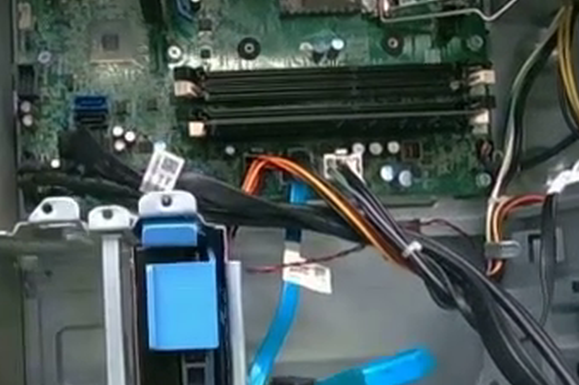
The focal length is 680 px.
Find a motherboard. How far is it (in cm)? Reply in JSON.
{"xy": [232, 0], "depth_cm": 35.1}
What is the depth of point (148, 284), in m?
0.204
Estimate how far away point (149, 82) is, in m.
0.348
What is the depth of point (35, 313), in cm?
35.8
